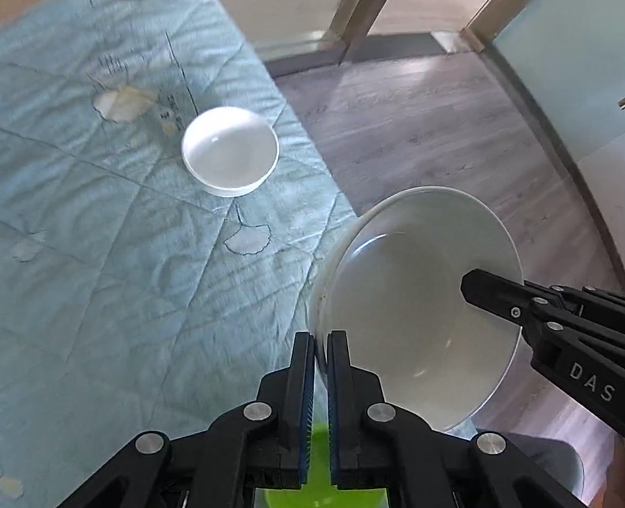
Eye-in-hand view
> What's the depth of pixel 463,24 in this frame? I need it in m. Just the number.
1.530
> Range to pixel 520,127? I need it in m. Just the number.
1.388
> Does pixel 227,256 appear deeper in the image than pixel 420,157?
No.
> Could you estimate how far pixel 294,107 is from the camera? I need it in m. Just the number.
1.035
